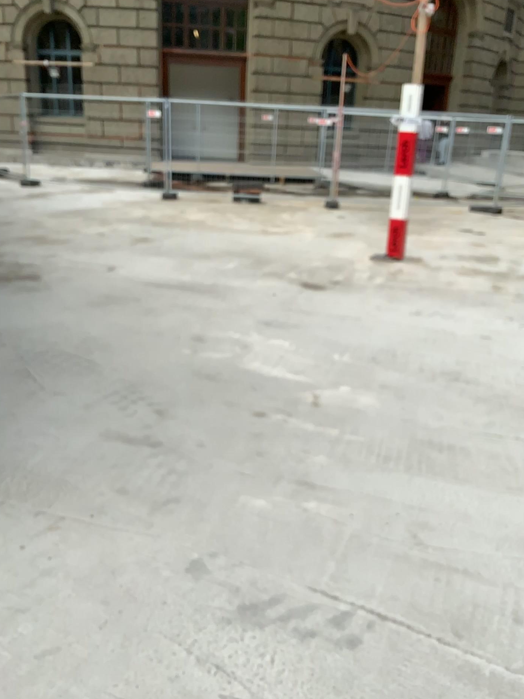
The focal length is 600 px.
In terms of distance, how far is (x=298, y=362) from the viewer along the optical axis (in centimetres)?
400

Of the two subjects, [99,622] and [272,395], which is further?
[272,395]

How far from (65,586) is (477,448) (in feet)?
6.60

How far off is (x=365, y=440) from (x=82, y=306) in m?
2.83

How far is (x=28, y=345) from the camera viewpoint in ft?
13.1

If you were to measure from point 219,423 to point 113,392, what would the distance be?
2.24 ft

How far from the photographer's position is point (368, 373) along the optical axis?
153 inches

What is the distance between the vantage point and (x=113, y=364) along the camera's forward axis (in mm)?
3779

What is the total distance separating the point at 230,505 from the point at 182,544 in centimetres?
31

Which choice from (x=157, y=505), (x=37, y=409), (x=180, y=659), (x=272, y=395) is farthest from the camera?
(x=272, y=395)

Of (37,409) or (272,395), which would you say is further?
(272,395)

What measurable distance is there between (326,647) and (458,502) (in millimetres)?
1013

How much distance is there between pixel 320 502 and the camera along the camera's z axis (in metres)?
2.48

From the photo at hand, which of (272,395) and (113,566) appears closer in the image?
(113,566)

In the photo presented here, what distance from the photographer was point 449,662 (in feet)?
5.73

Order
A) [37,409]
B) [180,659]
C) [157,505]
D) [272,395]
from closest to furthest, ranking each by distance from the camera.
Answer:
[180,659]
[157,505]
[37,409]
[272,395]

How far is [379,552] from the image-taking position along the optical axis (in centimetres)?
219

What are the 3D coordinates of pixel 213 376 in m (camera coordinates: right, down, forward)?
(-0.30, 0.16, 3.71)

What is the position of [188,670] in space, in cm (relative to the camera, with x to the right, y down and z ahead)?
(-20, 88, 166)

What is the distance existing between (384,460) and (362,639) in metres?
1.12

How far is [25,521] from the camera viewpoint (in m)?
2.24

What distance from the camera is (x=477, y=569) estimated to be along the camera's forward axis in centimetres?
213

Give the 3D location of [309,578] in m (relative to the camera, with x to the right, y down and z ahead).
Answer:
(0.16, 0.77, 2.04)
